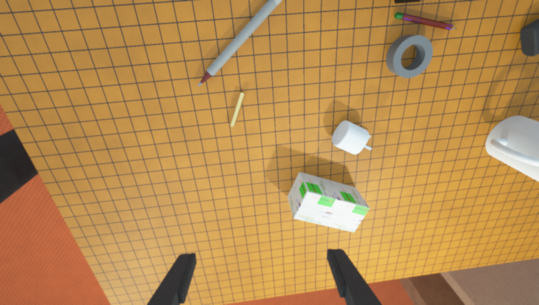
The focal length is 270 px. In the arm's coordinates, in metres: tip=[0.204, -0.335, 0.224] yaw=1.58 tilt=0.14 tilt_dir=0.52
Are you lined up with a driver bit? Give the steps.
Driver bit: at (237, 108)
Where the gripper would land: (246, 110)
Gap right in the image ≈ -0.013 m
Gap up in the image ≈ 0.005 m
Image right, in the arm's axes = (cos(yaw), sin(yaw)) = (cos(1.58), sin(1.58)) = (-0.009, 1.000)
Image up, in the arm's axes = (-sin(yaw), cos(yaw)) = (-1.000, -0.009)
Move = gap right × image right + gap up × image up = -0.013 × (-0.009, 1.000) + 0.005 × (-1.000, -0.009) = (-0.005, -0.013) m
Goal = tip + move = (0.204, -0.335) + (-0.005, -0.013) = (0.199, -0.348) m
Length of the move = √((-0.005)² + (-0.013)²) = 0.014 m
Lined up (within 0.02 m)? 0.014 < 0.02, so yes
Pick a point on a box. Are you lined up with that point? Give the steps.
Box: at (327, 203)
Where the gripper would land: (246, 110)
Gap right in the image ≈ 0.109 m
Gap up in the image ≈ -0.126 m
Image right, in the arm's axes = (cos(yaw), sin(yaw)) = (cos(1.58), sin(1.58)) = (-0.009, 1.000)
Image up, in the arm's axes = (-sin(yaw), cos(yaw)) = (-1.000, -0.009)
Move = gap right × image right + gap up × image up = 0.109 × (-0.009, 1.000) + (-0.126) × (-1.000, -0.009) = (0.125, 0.110) m
Goal = tip + move = (0.204, -0.335) + (0.125, 0.110) = (0.329, -0.225) m
Length of the move = √(0.125² + 0.110²) = 0.167 m
Lined up (within 0.02 m)? 0.167 ≥ 0.02, so no
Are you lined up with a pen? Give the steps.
Pen: at (240, 39)
Where the gripper would land: (246, 110)
Gap right in the image ≈ -0.003 m
Gap up in the image ≈ 0.091 m
Image right, in the arm's axes = (cos(yaw), sin(yaw)) = (cos(1.58), sin(1.58)) = (-0.009, 1.000)
Image up, in the arm's axes = (-sin(yaw), cos(yaw)) = (-1.000, -0.009)
Move = gap right × image right + gap up × image up = -0.003 × (-0.009, 1.000) + 0.091 × (-1.000, -0.009) = (-0.091, -0.004) m
Goal = tip + move = (0.204, -0.335) + (-0.091, -0.004) = (0.113, -0.339) m
Length of the move = √((-0.091)² + (-0.004)²) = 0.091 m
Lined up (within 0.02 m)? 0.091 ≥ 0.02, so no
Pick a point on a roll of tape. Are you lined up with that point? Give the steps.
Roll of tape: at (419, 58)
Where the gripper would land: (246, 110)
Gap right in the image ≈ 0.231 m
Gap up in the image ≈ 0.066 m
Image right, in the arm's axes = (cos(yaw), sin(yaw)) = (cos(1.58), sin(1.58)) = (-0.009, 1.000)
Image up, in the arm's axes = (-sin(yaw), cos(yaw)) = (-1.000, -0.009)
Move = gap right × image right + gap up × image up = 0.231 × (-0.009, 1.000) + 0.066 × (-1.000, -0.009) = (-0.068, 0.230) m
Goal = tip + move = (0.204, -0.335) + (-0.068, 0.230) = (0.136, -0.105) m
Length of the move = √((-0.068)² + 0.230²) = 0.240 m
Lined up (within 0.02 m)? 0.240 ≥ 0.02, so no
